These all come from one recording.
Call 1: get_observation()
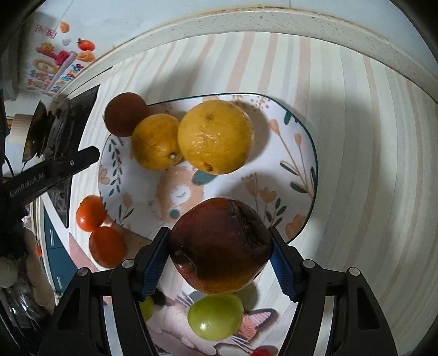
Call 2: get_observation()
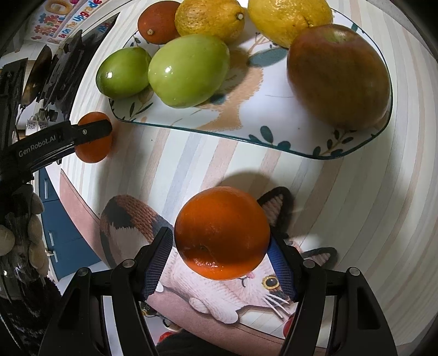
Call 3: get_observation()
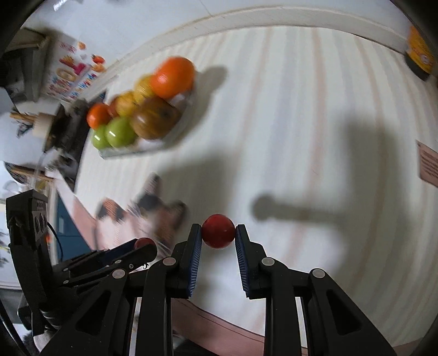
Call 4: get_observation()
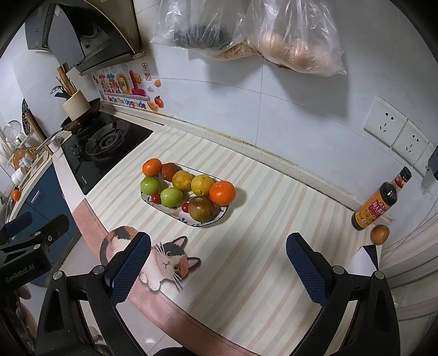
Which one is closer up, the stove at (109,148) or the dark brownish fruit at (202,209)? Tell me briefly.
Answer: The dark brownish fruit, it seems.
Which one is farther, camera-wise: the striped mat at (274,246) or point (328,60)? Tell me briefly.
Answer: the striped mat at (274,246)
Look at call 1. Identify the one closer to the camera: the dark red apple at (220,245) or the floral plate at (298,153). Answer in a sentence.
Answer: The nearer one is the dark red apple.
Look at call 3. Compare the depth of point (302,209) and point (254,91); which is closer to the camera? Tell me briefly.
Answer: Looks like point (302,209).
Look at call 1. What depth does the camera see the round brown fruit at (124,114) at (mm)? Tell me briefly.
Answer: Estimated at 153 mm.
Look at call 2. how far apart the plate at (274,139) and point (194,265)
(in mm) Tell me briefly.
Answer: approx 87 mm
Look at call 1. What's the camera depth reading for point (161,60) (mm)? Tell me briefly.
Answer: Looks like 228 mm.
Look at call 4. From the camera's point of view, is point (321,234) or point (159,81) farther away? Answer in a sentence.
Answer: That would be point (159,81).
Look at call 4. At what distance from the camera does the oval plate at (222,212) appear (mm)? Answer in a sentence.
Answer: That's 424 mm.
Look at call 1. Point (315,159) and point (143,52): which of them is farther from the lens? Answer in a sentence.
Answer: Point (143,52) is deeper.
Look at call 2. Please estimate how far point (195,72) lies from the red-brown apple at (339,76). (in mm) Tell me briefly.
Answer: ~79 mm
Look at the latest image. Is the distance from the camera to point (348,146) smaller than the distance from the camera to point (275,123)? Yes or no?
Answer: yes
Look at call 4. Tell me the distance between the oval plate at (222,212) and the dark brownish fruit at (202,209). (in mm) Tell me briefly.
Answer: Straight line: 63 mm.
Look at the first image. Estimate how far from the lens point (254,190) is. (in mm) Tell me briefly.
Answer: Close to 154 mm.
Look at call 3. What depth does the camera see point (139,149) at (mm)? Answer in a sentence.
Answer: Point (139,149) sits about 255 mm away.
